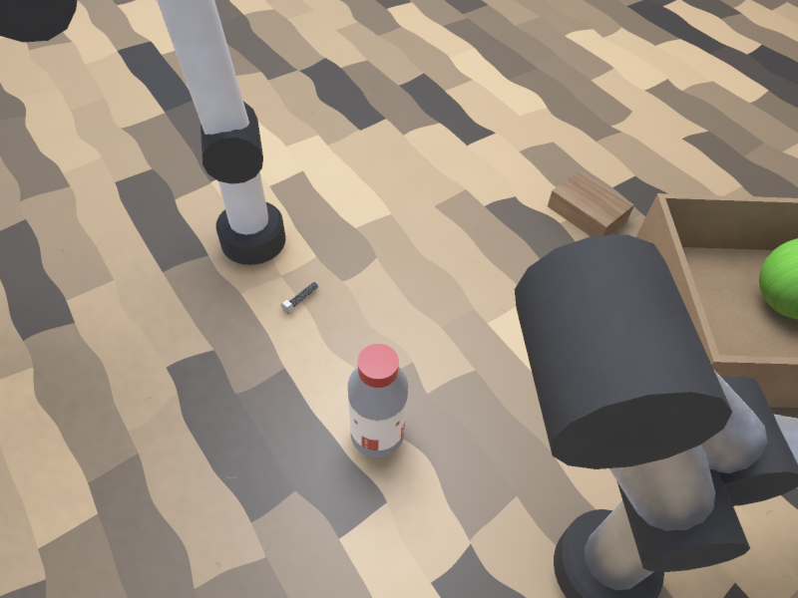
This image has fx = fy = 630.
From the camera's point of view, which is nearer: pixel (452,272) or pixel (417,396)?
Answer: pixel (417,396)
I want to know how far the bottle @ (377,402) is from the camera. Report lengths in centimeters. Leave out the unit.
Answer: 47
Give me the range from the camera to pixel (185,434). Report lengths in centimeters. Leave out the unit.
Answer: 55
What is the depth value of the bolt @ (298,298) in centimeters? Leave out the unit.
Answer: 63
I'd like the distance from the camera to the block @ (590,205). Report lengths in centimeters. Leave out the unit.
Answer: 70
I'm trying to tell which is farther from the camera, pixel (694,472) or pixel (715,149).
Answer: pixel (715,149)
